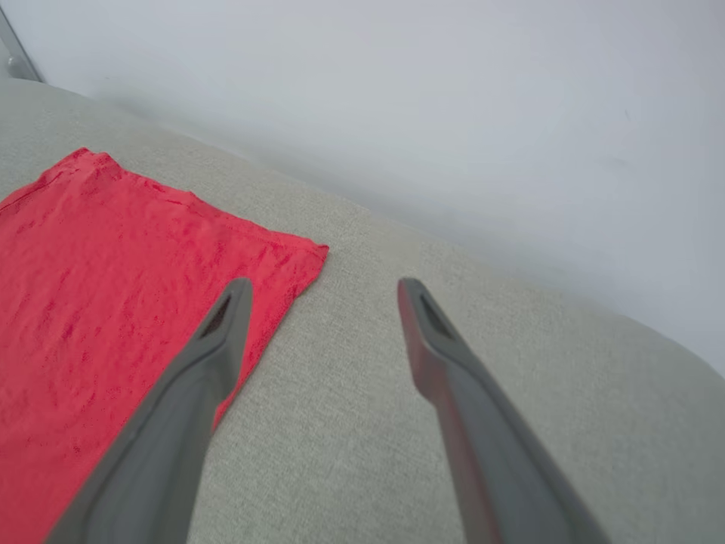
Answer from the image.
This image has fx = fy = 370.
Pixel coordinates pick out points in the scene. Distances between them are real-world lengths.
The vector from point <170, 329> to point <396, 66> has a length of 16 inches.
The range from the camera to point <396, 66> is 18 inches.
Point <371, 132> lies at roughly 21 inches from the camera.
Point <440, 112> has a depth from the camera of 19 inches.
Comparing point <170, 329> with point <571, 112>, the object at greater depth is point <571, 112>.
